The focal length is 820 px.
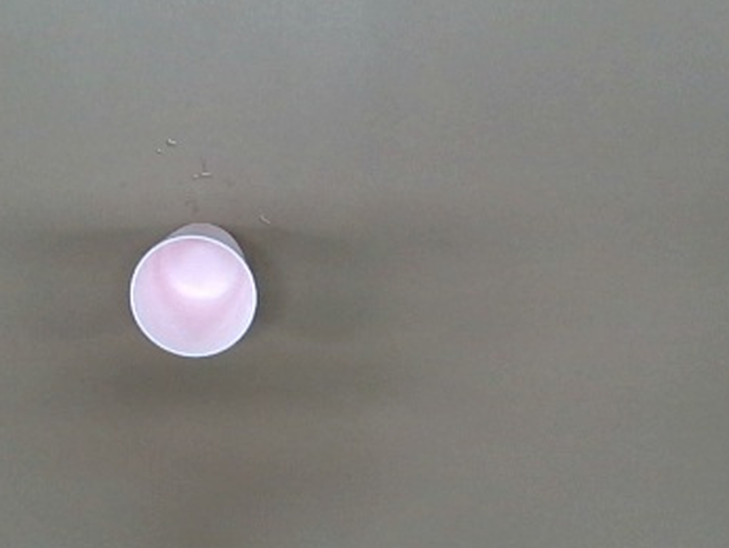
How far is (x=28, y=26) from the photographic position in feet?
1.66

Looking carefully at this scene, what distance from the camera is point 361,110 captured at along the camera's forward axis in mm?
550

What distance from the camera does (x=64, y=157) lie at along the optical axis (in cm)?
53.2

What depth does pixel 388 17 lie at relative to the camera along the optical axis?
53.6cm

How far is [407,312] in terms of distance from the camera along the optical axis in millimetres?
596

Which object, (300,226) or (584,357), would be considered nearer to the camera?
(300,226)

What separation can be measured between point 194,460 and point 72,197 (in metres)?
0.22

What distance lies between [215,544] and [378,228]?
28.4 cm

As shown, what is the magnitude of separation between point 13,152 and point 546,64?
35.5 centimetres

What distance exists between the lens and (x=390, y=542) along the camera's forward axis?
651mm

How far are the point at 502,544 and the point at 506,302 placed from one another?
210 mm

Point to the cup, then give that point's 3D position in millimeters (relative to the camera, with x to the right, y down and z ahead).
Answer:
(192, 291), at (-116, 12, 542)

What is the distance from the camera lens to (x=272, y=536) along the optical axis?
63.5 centimetres

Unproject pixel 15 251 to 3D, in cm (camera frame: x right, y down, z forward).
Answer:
(-24.0, -1.5, 54.5)

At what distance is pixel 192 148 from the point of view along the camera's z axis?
542 mm

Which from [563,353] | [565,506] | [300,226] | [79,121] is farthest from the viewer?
[565,506]

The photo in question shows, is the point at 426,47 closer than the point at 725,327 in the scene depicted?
Yes

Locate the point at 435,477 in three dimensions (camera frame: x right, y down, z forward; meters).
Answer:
(0.054, 0.160, 0.638)
